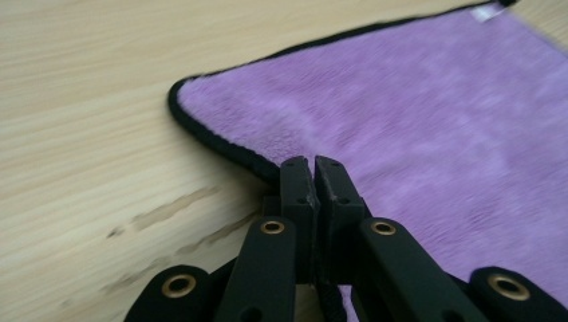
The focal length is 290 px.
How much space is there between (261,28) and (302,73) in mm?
63

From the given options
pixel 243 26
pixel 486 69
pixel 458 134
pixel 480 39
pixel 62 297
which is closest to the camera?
pixel 62 297

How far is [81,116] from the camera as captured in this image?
0.562ft

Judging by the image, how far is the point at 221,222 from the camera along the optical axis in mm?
150

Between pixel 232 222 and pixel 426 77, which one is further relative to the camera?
pixel 426 77

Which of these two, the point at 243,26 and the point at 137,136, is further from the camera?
the point at 243,26

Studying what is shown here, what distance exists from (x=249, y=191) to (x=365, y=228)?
0.099 metres

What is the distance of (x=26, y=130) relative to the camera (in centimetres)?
16.1

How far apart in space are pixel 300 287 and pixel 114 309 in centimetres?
8.0

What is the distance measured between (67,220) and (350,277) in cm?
13.5

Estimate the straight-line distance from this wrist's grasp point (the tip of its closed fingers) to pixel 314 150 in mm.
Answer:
71

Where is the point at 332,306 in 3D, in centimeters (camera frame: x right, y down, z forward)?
(1.9, 5.5, 10.9)

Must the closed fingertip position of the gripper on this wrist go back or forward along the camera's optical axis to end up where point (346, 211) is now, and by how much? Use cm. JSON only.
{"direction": "back", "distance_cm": 3.5}

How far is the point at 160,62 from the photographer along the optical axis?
20.7cm

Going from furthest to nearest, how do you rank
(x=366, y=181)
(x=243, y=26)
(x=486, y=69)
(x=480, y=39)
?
(x=480, y=39)
(x=486, y=69)
(x=243, y=26)
(x=366, y=181)

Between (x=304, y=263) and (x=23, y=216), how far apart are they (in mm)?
140

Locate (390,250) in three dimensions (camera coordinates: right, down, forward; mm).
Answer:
(23, 19, 63)

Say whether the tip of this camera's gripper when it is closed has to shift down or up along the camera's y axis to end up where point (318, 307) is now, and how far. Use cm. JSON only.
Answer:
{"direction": "down", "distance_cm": 5.4}

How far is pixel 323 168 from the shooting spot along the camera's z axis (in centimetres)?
9.8

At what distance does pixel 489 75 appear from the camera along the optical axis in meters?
0.264

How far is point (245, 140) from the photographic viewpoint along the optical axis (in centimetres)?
17.3

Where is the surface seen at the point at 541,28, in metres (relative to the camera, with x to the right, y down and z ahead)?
(0.304, -0.154, 0.338)

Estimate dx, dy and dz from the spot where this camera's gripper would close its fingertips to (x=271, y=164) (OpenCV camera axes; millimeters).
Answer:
(-16, -5, 36)

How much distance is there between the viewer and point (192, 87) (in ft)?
0.626

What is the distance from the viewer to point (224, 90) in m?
0.196

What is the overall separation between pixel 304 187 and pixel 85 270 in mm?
110

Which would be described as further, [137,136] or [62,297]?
[137,136]
